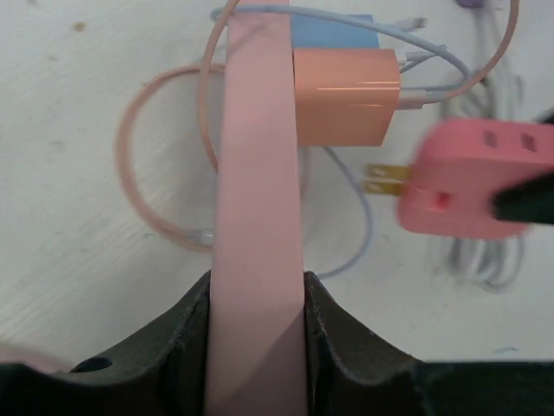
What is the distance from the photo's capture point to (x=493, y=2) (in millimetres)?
325

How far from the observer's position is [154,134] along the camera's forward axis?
9.33 inches

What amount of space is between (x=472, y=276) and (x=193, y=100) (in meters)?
0.217

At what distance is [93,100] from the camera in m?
0.228

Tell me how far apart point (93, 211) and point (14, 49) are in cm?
9.6

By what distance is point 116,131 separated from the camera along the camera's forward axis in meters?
0.230

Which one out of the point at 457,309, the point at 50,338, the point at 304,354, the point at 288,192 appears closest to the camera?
the point at 304,354

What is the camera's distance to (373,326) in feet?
0.886

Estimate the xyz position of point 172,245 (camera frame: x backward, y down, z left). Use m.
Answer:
(-0.233, 0.022, 0.060)

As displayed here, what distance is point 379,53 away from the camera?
0.526 feet

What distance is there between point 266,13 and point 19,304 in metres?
0.184

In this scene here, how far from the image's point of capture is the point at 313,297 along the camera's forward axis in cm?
11.4

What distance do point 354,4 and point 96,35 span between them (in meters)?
0.182

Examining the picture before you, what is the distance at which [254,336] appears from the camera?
4.21 inches

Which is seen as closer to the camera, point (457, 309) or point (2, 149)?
point (2, 149)

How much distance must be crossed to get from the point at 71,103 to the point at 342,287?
0.642ft

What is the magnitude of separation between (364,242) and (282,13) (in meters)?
0.160

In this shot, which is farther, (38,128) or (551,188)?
(38,128)

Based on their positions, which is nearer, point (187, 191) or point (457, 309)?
point (187, 191)

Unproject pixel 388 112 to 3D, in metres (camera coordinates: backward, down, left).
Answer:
(-0.165, -0.039, -0.045)

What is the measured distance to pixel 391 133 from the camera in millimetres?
294

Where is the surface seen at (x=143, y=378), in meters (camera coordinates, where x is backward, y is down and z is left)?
(-0.065, 0.027, 0.021)

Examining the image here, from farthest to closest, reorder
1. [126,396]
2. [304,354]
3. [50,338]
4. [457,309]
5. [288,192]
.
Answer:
[457,309]
[50,338]
[288,192]
[304,354]
[126,396]
